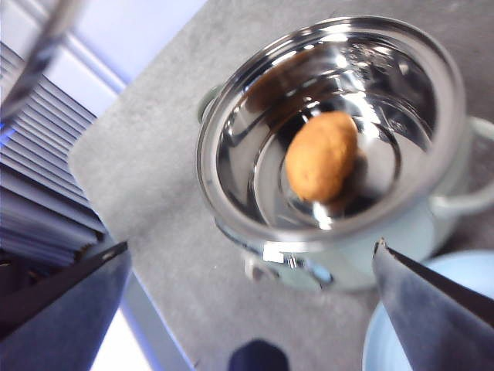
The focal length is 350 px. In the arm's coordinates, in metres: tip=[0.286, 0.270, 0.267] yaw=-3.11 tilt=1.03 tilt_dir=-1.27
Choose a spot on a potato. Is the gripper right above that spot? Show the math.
Potato: pixel (320, 154)
Where the gripper would land: (358, 353)
Error right in the picture ≈ 0.009 m, after correcting for the viewing angle (in raw pixels, the point is left of the landing spot)
Error up in the picture ≈ 0.151 m
Picture right, in the arm's axes = (cos(yaw), sin(yaw)) = (cos(-3.11), sin(-3.11)) = (-1.000, -0.032)
Picture up, in the arm's axes = (-sin(yaw), cos(yaw)) = (0.032, -1.000)
Move = error right * picture right + error up * picture up = 0.009 * (-1.000, -0.032) + 0.151 * (0.032, -1.000) = (-0.004, -0.151) m
Target = tip + move = (0.286, 0.270) + (-0.004, -0.151) = (0.282, 0.119) m
Length of the move = sqrt((-0.004)^2 + (-0.151)^2) = 0.151 m
Lined up (within 0.02 m)? 0.151 >= 0.02, so no
